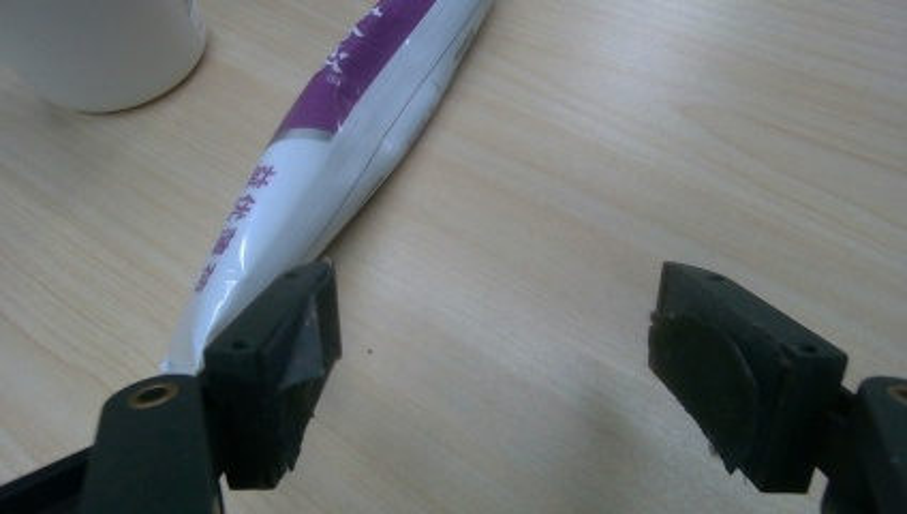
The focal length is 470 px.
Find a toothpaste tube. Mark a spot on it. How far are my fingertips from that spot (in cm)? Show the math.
Where the fingertips would meet: at (489, 284), depth ≈ 11.2 cm
Toothpaste tube: at (360, 112), depth ≈ 14.5 cm
Forward = object depth - fingertip depth = 14.5 - 11.2 = 3.3 cm
Right of the fingertips ≈ -3.8 cm
Down from the fingertips ≈ -5.1 cm
Total distance = √(forward² + right² + down²) = √(3.3² + (-3.8)² + (-5.1)²) = 7.2 cm
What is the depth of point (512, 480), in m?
0.117
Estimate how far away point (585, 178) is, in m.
0.158
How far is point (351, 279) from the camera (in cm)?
14.4
